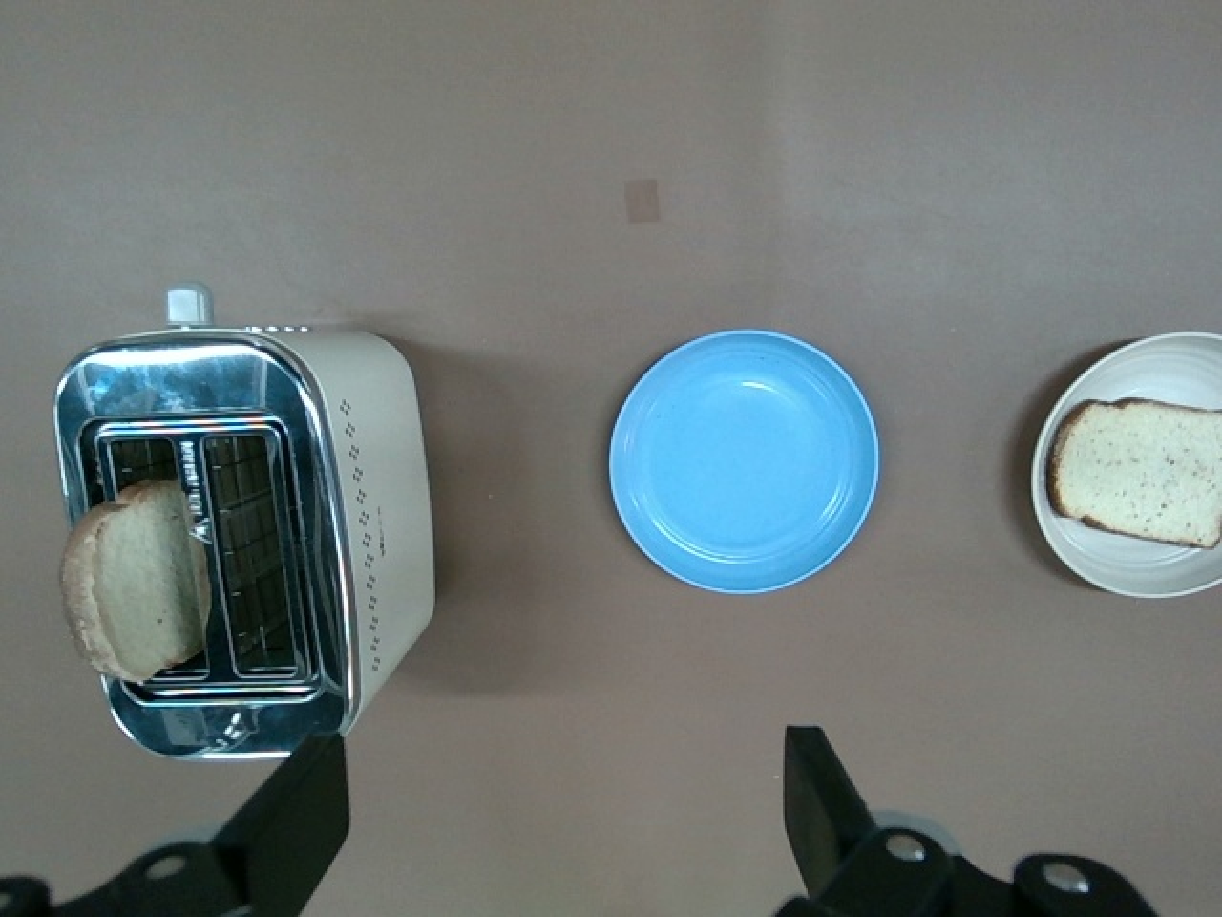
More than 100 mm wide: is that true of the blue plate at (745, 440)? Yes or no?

yes

